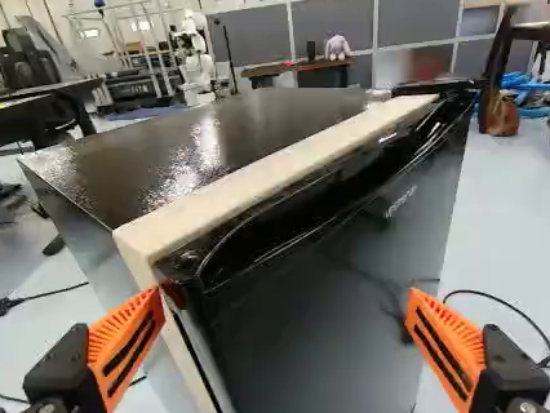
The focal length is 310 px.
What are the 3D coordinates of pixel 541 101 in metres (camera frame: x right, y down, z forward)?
(2.542, -1.001, 2.902)

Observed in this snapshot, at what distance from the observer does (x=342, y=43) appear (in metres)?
2.897

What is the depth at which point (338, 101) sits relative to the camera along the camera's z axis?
18.17 inches

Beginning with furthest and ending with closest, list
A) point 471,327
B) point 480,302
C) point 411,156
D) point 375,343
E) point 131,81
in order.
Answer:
point 131,81, point 480,302, point 375,343, point 411,156, point 471,327

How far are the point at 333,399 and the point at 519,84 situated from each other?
3.772 meters

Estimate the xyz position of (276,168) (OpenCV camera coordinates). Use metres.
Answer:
(0.002, -0.030, 0.254)

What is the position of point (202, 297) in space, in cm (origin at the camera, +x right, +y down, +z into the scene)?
(-3.9, 4.9, 16.1)

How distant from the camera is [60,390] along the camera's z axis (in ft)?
0.342

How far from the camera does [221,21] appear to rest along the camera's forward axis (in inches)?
120.27

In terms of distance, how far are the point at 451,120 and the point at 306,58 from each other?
3263 millimetres

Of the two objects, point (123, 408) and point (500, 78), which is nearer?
point (123, 408)

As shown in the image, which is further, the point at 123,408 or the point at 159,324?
the point at 123,408

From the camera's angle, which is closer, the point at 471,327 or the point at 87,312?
the point at 471,327

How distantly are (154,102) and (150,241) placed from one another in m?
5.756

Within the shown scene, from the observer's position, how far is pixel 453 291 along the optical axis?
45.14 inches

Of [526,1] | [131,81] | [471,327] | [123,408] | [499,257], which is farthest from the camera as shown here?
[131,81]

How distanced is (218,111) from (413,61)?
11.748 ft

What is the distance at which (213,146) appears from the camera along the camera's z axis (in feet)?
1.109

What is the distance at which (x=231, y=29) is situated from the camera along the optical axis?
3.136 m

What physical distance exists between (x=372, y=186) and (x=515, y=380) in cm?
18.4

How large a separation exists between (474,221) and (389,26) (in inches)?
100.59

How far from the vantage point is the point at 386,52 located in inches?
131.61

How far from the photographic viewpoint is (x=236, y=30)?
3146 millimetres
